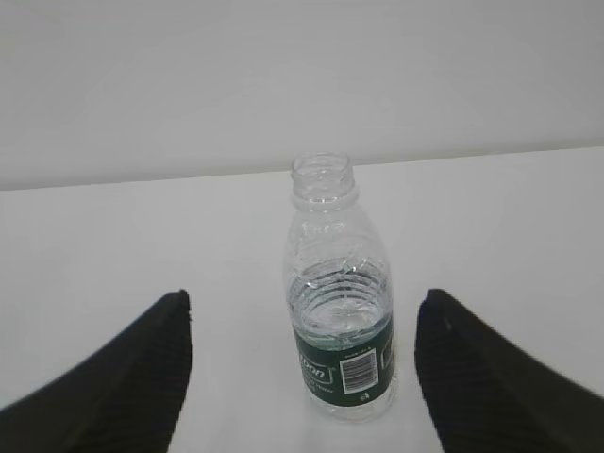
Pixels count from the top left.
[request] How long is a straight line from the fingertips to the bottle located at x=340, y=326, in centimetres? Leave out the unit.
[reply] 12.6
